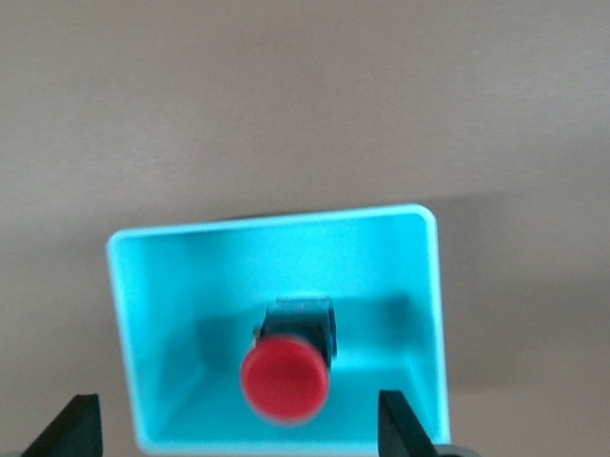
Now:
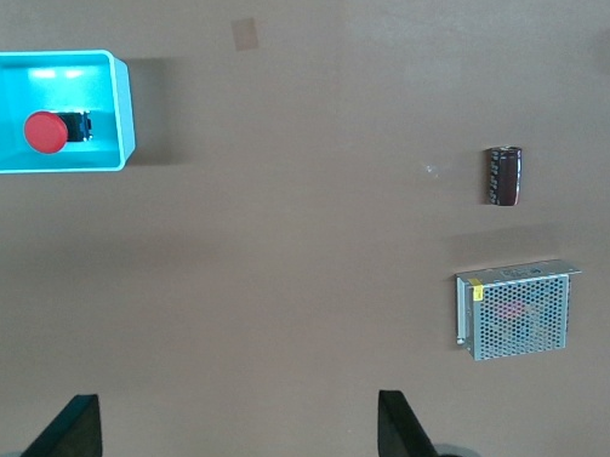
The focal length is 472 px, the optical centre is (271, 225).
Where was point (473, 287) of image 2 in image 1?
out of view
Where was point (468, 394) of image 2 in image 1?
out of view
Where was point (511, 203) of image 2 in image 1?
out of view
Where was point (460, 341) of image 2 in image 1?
out of view
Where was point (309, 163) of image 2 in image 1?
out of view
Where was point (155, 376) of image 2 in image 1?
out of view
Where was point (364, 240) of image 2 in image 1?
out of view
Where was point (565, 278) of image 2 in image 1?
out of view
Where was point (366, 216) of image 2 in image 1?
out of view
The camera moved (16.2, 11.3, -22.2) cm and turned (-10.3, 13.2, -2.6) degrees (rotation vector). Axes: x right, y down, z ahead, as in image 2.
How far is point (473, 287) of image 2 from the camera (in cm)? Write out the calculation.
In image 1: out of view, so can't triangulate
Depth ≈ 53.2 cm
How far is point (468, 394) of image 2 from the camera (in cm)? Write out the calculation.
In image 1: out of view, so can't triangulate
Depth ≈ 61.3 cm
